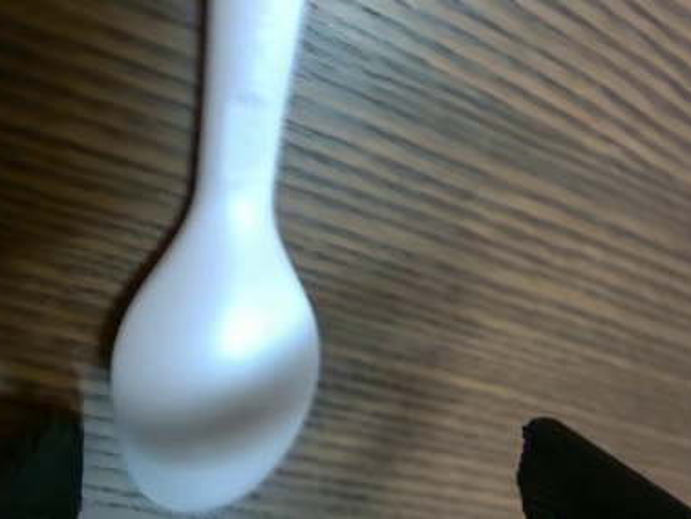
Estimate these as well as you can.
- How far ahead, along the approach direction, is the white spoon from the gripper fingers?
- Approx. 1 cm.
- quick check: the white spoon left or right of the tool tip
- From what I can see, left.
